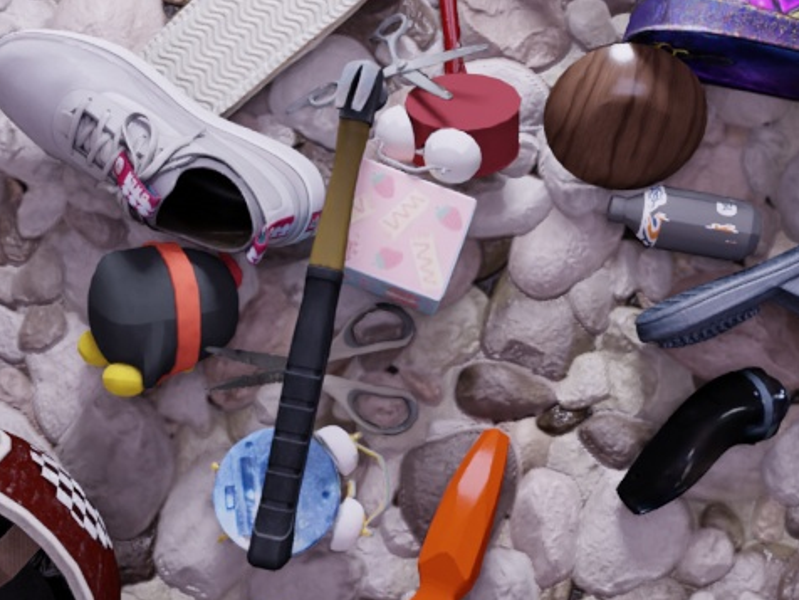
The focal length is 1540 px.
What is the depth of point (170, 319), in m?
1.038
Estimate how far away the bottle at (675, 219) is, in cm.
113.1
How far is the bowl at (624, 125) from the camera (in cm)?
111.3
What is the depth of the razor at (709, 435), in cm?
110.5
